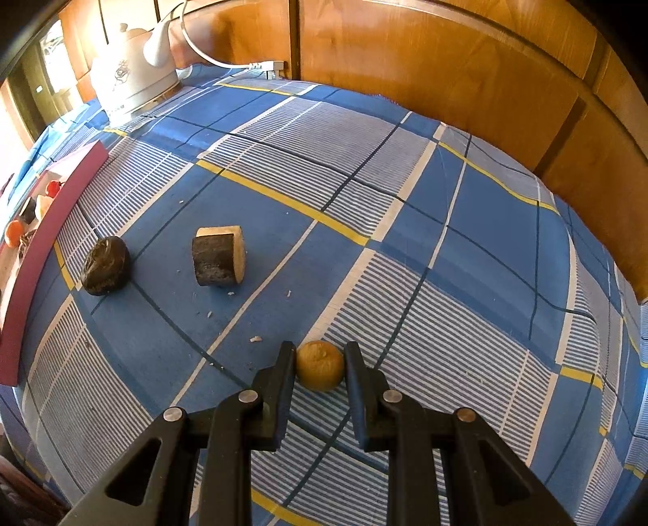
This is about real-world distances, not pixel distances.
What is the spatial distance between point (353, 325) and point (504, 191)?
20.8cm

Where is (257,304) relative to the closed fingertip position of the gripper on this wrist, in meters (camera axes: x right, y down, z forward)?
(-0.035, -0.024, 0.005)

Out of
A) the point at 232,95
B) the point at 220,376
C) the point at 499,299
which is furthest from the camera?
the point at 232,95

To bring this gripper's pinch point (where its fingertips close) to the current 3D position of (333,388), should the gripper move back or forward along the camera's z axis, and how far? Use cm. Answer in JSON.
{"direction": "back", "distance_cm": 1.9}

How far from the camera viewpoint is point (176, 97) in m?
0.274

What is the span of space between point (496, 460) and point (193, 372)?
138 mm

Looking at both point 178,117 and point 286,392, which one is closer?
point 286,392

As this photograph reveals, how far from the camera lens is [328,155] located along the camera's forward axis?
0.189 meters

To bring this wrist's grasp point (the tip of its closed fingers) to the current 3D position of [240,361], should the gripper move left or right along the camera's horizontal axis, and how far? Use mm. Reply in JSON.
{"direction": "left", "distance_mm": 42}

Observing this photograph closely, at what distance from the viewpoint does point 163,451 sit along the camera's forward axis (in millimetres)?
47

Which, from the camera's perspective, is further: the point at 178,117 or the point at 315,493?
the point at 178,117

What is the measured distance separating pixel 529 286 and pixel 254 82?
418 millimetres

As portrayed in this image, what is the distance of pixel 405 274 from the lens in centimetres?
14.4

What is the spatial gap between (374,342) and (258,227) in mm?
101

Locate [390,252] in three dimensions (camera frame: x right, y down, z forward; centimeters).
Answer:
(4.5, -1.9, 15.0)

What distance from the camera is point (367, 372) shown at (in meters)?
0.093

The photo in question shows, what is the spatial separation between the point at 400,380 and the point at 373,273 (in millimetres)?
63

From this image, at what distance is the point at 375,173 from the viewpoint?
18.1 centimetres

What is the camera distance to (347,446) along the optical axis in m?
0.102

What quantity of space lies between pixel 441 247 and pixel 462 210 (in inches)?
1.92

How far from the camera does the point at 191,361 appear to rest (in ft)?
0.387

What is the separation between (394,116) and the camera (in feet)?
0.722

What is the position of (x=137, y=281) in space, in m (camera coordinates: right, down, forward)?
(-0.123, -0.001, 0.137)

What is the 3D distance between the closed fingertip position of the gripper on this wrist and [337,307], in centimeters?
2.6

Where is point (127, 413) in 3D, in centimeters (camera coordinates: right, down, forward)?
(-11.3, 7.7, 9.9)

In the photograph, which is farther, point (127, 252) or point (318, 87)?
point (318, 87)

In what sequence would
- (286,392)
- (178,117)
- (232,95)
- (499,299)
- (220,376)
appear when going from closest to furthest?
1. (286,392)
2. (220,376)
3. (499,299)
4. (178,117)
5. (232,95)
